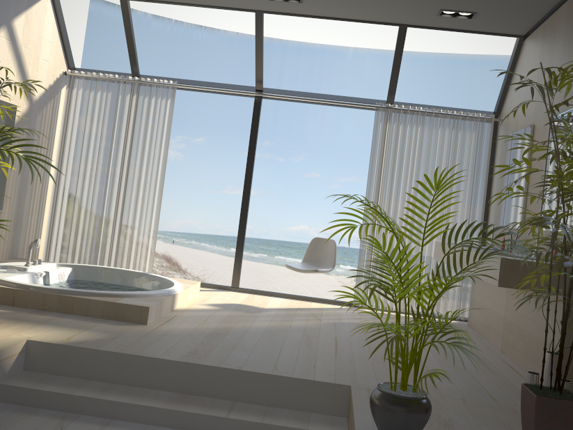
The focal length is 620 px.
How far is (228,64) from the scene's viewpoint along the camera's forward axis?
1648 centimetres

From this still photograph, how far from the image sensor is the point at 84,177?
645 cm

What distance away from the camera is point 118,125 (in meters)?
6.46

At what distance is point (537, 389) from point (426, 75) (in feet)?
47.6

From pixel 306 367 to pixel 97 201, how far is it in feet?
12.1

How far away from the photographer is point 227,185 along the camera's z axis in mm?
16593

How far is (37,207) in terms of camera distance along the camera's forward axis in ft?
20.7

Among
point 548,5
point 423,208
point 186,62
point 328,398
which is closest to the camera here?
point 328,398

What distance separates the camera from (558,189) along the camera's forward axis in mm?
2536

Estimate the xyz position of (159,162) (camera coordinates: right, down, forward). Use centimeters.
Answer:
(-132, -54, 639)

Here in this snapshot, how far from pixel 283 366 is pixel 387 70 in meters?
14.0

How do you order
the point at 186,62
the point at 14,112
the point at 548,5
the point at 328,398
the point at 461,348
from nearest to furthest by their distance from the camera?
the point at 461,348 → the point at 328,398 → the point at 548,5 → the point at 14,112 → the point at 186,62

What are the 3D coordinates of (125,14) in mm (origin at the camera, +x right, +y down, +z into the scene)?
(-1596, -1981, 6024)

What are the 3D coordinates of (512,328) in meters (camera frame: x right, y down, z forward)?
(1.69, 0.84, 4.64)

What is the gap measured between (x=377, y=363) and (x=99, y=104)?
417cm

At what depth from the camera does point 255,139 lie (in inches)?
254

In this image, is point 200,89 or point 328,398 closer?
point 328,398

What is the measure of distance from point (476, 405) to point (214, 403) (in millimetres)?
1389

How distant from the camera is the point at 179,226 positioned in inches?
644

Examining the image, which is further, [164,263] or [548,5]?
[164,263]

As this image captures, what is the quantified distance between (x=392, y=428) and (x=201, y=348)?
160 centimetres

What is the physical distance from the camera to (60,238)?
651cm
